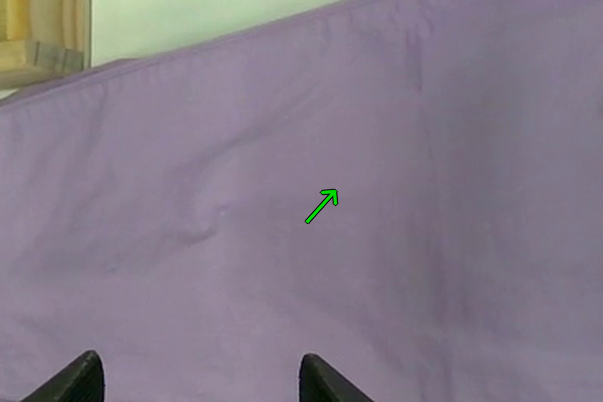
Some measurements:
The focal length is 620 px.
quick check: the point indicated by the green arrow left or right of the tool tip Right
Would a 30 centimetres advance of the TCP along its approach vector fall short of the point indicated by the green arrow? No
